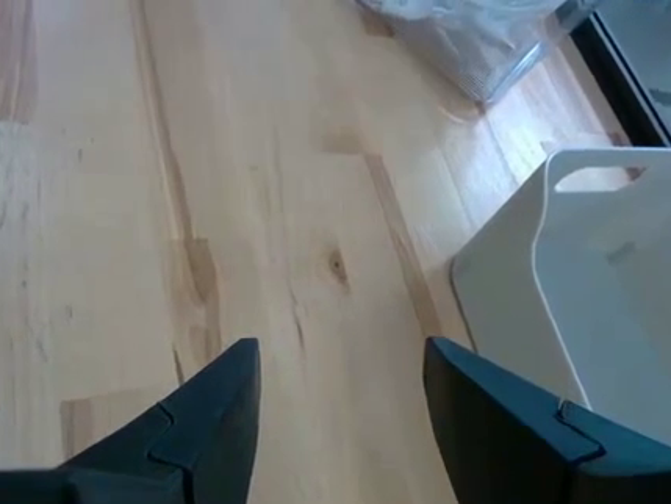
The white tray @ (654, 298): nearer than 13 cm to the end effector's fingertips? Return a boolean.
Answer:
false
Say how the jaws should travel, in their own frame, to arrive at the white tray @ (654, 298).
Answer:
right: 19.2 cm, then down: 5.7 cm, then forward: 17.7 cm
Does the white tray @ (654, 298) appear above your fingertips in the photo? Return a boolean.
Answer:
true
